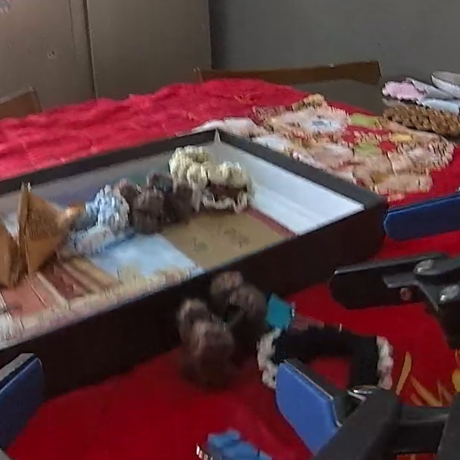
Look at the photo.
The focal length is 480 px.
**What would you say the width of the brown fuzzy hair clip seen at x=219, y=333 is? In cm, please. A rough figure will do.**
5 cm wide.

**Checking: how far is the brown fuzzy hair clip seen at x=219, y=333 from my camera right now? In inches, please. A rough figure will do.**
Looks like 8 in.

